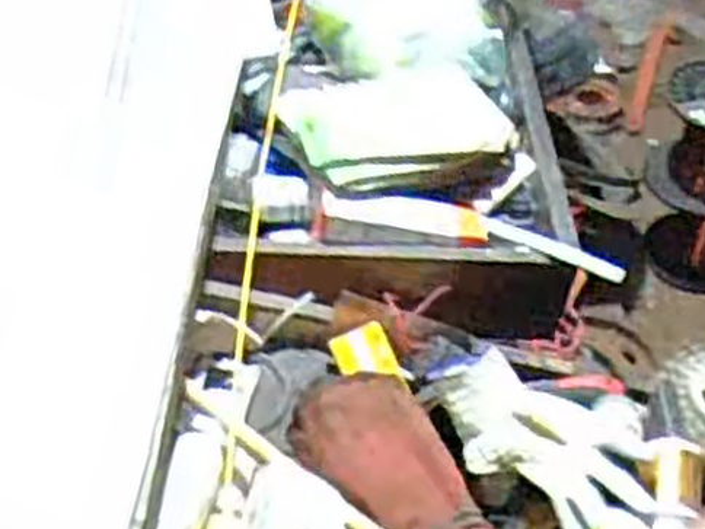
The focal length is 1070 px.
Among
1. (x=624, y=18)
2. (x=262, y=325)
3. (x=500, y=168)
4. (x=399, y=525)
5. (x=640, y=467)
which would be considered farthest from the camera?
(x=624, y=18)

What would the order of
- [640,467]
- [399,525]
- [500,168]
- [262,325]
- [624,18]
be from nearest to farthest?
[399,525] → [640,467] → [262,325] → [500,168] → [624,18]

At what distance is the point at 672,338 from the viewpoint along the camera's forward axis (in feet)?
6.77

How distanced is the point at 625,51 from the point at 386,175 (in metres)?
1.86

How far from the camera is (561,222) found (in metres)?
1.04

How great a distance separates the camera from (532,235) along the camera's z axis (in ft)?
3.32

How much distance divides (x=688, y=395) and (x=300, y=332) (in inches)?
25.61

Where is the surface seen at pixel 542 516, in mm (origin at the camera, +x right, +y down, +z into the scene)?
(148, 195, 827)

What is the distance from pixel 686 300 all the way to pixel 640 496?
1281mm

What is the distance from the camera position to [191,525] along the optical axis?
800 mm

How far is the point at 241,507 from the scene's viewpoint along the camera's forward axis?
2.692 ft

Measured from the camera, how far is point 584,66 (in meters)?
1.64

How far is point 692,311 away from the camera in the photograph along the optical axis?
2.05 meters

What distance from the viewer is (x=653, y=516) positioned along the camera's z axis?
0.82 m

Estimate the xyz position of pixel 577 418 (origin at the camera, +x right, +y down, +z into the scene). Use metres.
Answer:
(0.182, 0.126, 0.857)

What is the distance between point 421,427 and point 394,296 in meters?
0.18

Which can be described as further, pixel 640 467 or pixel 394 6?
pixel 394 6

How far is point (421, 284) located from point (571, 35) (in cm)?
76.3

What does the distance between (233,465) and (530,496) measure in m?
0.22

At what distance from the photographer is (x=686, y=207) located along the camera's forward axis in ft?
6.19

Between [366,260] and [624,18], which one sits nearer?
[366,260]

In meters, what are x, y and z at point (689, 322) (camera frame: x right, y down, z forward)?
(0.672, 0.121, 2.069)

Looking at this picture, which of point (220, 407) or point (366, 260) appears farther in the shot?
point (366, 260)
